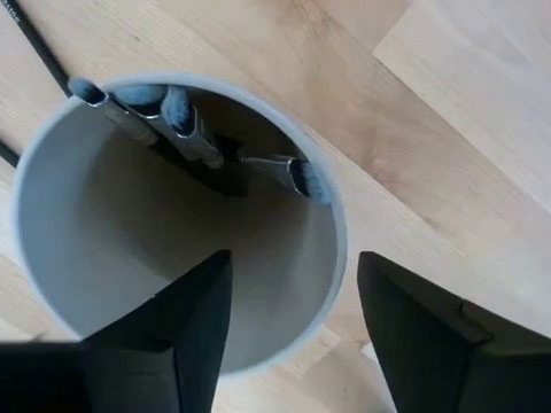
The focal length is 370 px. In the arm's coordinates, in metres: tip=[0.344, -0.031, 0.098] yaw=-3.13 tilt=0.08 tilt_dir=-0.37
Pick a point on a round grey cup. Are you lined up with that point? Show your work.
Round grey cup: pixel (71, 286)
Spot straight below the gripper: (298, 174)
Error right in the picture ≈ -0.067 m
Error up in the picture ≈ -0.005 m
Picture right, in the arm's axes = (cos(yaw), sin(yaw)) = (cos(-3.13), sin(-3.13)) = (-1.000, -0.012)
Picture up, in the arm's axes = (-sin(yaw), cos(yaw)) = (0.012, -1.000)
Move = error right × picture right + error up × picture up = -0.067 × (-1.000, -0.012) + (-0.005) × (0.012, -1.000) = (0.067, 0.006) m
Target = tip + move = (0.344, -0.031) + (0.067, 0.006) = (0.411, -0.025) m
Distance to move = √(0.067² + 0.006²) = 0.067 m
Lined up (within 0.02 m)? 0.067 ≥ 0.02, so no
